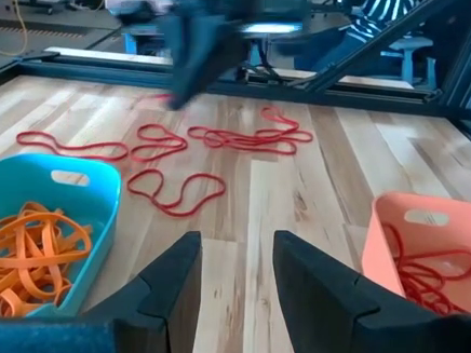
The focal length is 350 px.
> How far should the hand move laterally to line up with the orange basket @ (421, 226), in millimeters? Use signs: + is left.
-159
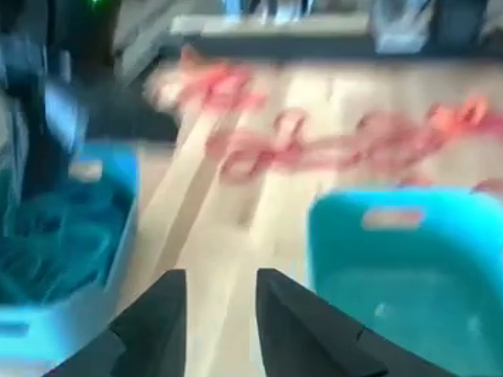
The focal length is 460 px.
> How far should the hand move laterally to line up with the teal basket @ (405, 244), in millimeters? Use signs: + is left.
-126
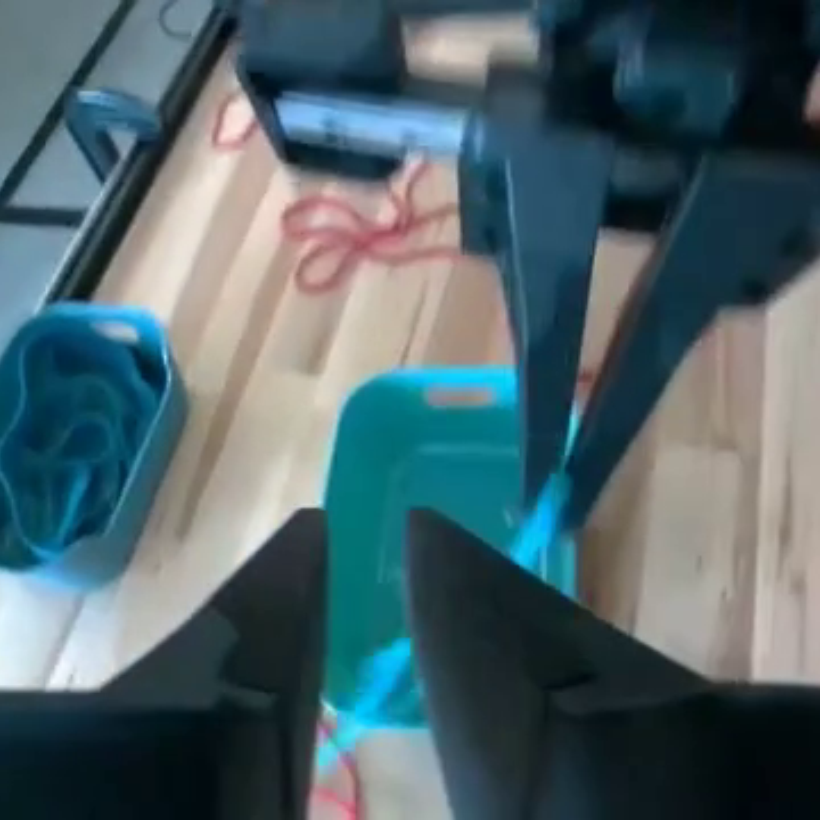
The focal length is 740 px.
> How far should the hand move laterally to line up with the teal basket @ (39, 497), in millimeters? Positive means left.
157
